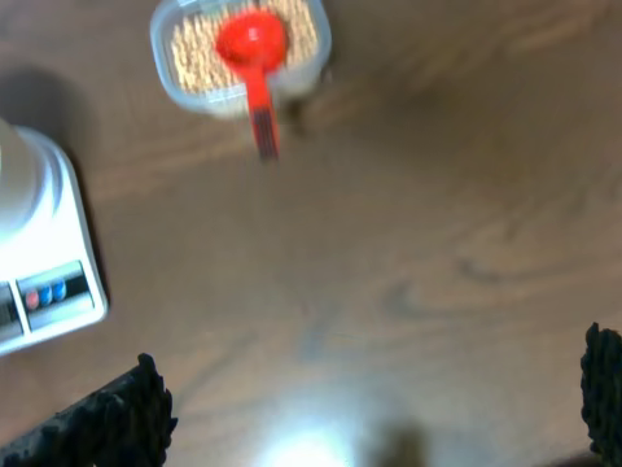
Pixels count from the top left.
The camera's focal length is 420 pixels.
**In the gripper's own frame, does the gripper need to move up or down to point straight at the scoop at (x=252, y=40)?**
up

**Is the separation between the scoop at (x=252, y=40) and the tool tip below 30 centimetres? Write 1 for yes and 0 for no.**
0

